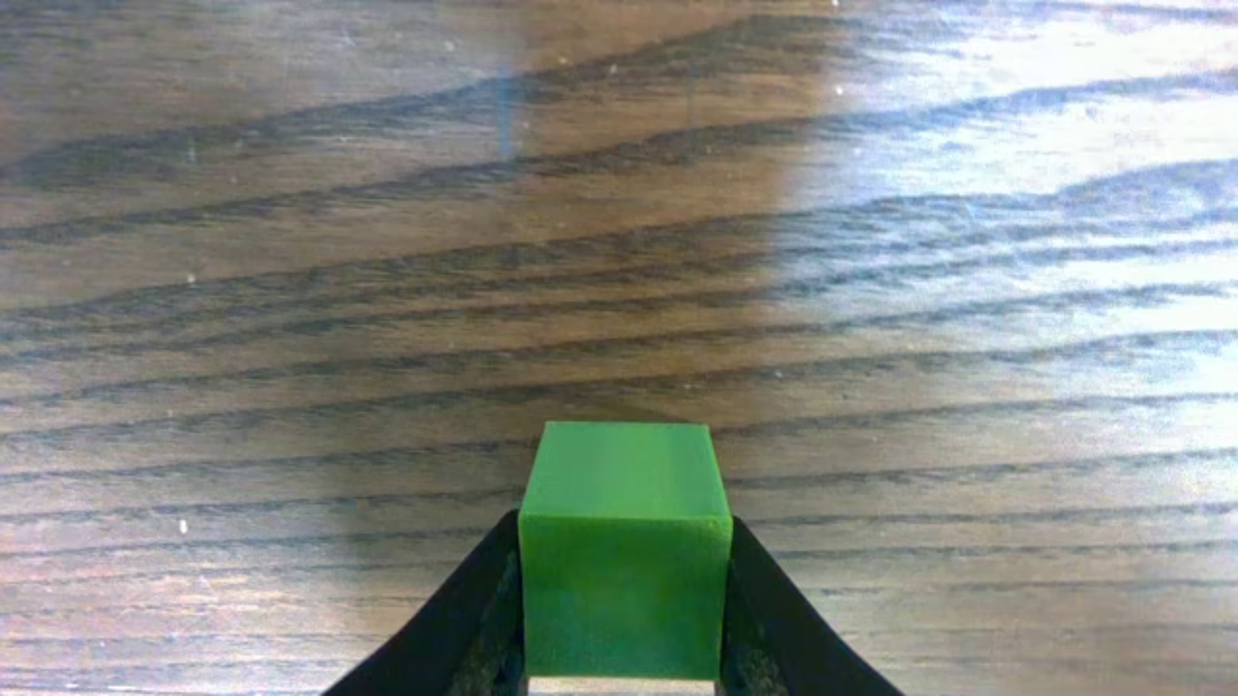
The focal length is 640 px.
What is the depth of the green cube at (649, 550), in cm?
7.4
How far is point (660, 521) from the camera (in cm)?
7.4
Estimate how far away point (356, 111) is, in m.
0.087
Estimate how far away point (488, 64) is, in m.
0.085
